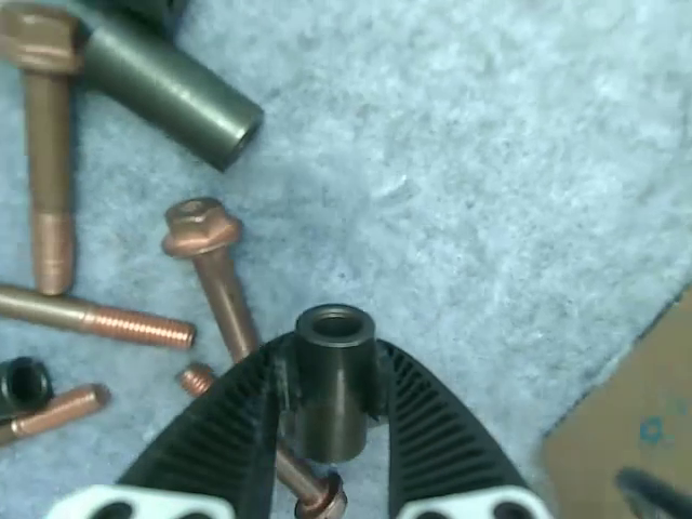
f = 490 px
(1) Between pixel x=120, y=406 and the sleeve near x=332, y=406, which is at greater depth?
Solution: It's pixel x=120, y=406.
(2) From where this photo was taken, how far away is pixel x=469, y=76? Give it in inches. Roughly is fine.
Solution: Looks like 4 inches.
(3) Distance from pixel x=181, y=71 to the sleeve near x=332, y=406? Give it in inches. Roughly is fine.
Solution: They're about 3 inches apart.
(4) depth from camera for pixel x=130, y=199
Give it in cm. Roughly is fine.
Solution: Somewhere near 13 centimetres.
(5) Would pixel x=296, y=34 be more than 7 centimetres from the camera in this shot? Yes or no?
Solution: yes
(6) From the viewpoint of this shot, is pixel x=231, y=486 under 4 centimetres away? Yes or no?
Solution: no
